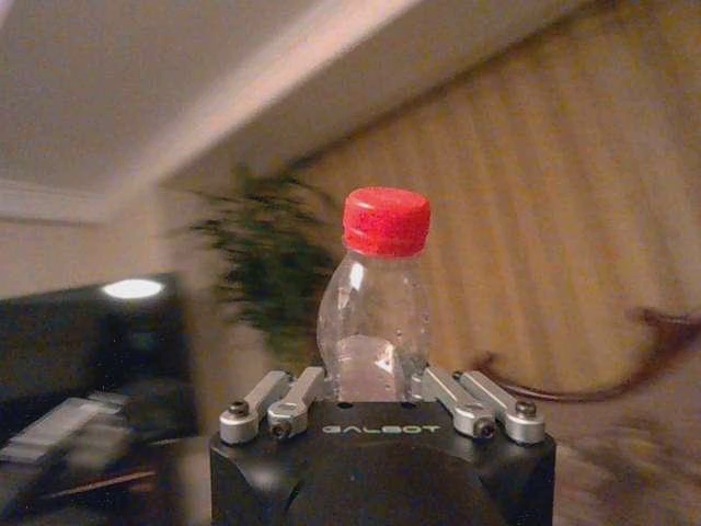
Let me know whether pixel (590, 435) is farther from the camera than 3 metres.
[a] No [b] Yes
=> a
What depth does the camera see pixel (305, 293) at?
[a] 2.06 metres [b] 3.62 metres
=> a
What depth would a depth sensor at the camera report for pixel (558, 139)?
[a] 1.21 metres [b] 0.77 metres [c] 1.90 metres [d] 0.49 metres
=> c
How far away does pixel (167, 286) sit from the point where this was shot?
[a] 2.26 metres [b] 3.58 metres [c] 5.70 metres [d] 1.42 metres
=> a
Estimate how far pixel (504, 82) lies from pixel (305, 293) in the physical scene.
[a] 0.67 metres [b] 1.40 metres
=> b
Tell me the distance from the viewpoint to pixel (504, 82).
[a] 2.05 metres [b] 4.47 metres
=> a
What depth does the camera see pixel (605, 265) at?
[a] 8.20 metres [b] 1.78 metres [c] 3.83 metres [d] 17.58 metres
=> b
